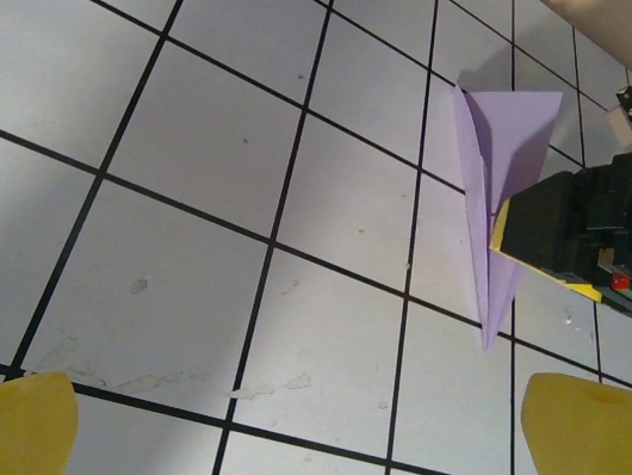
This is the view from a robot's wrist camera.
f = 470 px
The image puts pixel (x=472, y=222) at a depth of 36.6cm.
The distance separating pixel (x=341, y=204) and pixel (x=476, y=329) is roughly 13.1cm.
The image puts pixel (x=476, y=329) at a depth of 33.5cm.
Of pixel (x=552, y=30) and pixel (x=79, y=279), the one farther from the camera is pixel (x=552, y=30).
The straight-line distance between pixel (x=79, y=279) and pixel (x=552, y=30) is 54.7cm.
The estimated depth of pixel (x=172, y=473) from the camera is 21.3cm.
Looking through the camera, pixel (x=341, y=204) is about 30.7cm away.
